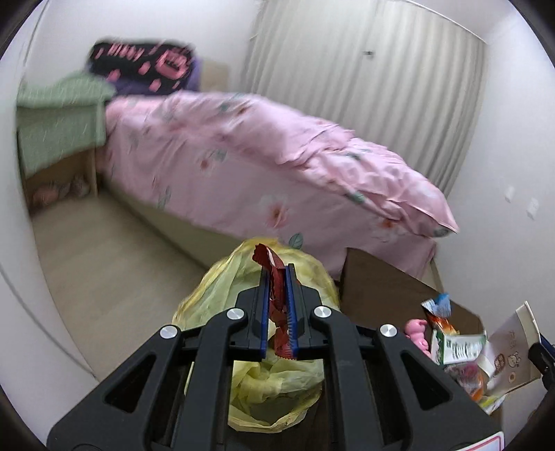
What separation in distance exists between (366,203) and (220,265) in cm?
38.9

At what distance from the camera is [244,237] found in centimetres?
71.3

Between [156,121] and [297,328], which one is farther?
[156,121]

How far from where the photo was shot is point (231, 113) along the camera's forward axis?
584 mm

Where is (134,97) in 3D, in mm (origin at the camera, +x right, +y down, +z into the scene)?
(-996, -883, 1075)

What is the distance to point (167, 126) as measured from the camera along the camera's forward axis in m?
0.707

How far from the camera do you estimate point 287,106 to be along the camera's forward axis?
219.4cm

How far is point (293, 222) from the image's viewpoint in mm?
610

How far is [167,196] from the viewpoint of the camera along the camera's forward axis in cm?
82.2

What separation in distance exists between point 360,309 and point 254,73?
275.4cm

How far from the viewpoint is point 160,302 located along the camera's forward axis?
0.712 meters

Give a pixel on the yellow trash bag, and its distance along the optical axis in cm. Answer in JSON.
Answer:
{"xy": [274, 378], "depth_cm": 19.3}

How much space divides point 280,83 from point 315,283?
248.3 cm

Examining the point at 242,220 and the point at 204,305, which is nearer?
the point at 204,305

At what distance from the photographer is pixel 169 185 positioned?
2.609ft

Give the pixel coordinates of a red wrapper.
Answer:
(276, 305)

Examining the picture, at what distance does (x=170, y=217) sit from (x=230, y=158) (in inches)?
17.48

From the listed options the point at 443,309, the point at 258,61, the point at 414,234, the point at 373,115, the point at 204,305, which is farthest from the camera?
the point at 258,61

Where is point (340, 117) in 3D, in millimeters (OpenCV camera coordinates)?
(698, -1109, 2009)
